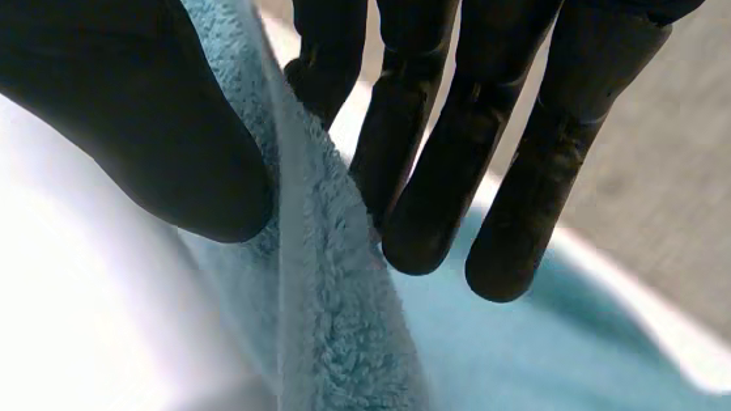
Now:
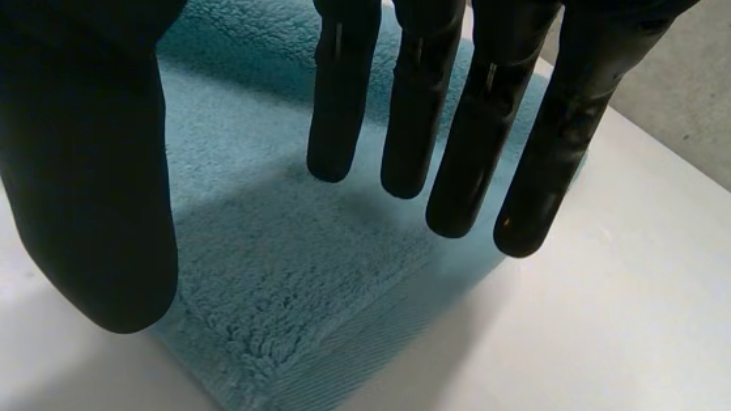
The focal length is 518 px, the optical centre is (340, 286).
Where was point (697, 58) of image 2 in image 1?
[716, 269]
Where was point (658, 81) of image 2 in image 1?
[679, 285]
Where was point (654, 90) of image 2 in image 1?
[676, 293]
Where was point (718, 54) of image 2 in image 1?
out of view
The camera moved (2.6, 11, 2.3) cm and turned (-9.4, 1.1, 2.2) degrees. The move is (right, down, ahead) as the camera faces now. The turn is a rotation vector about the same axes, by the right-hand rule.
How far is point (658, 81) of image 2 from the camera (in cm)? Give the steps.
Same point in image 1: (679, 285)
Lens distortion: small
With the camera's turn undone = (679, 285) rotated by (9.4, -1.1, -2.2) degrees = (668, 187)
Parallax in y = 187 - 81 = 106 px
Pixels from centre = 187 - 286 = -99 px
Depth = (focal length · move down - pixels from centre · move ahead) / parallax = (518 · 11 - (-99) · 2.3) / 106 = (5698 - (-227.7)) / 106 = 5925.7 / 106 = 55.9 cm
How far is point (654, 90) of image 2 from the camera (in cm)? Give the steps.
Same point in image 1: (676, 293)
Lens distortion: small
With the camera's turn undone = (676, 293) rotated by (9.4, -1.1, -2.2) degrees = (665, 195)
Parallax in y = 195 - 90 = 105 px
Pixels from centre = 195 - 286 = -91 px
Depth = (focal length · move down - pixels from centre · move ahead) / parallax = (518 · 11 - (-91) · 2.3) / 105 = (5698 - (-209.3)) / 105 = 5907.3 / 105 = 56.3 cm
